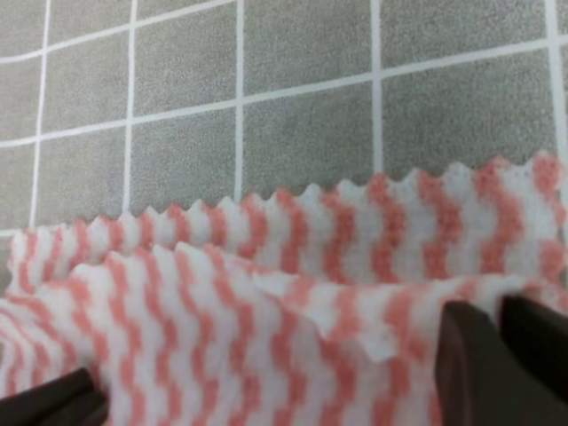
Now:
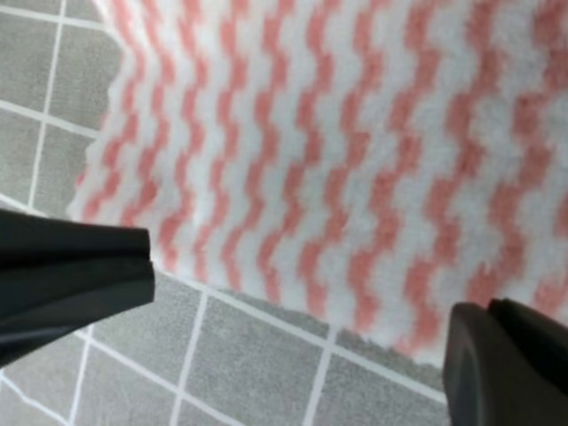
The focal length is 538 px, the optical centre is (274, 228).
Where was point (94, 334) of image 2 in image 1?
out of view
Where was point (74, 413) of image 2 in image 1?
out of view
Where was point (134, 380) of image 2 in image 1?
out of view
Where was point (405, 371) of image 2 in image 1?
out of view
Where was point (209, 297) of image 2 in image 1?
out of view
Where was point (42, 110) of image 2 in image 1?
out of view
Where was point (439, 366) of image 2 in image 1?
out of view
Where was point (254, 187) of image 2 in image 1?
out of view
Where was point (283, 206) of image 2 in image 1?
out of view
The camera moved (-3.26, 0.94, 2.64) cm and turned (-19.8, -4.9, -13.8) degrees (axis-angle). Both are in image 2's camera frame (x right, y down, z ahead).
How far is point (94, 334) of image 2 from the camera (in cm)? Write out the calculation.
Same point in image 1: out of view, so can't triangulate
Estimated depth ≈ 21.3 cm
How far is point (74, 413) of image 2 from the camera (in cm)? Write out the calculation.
Same point in image 1: out of view, so can't triangulate
Estimated depth ≈ 22.1 cm
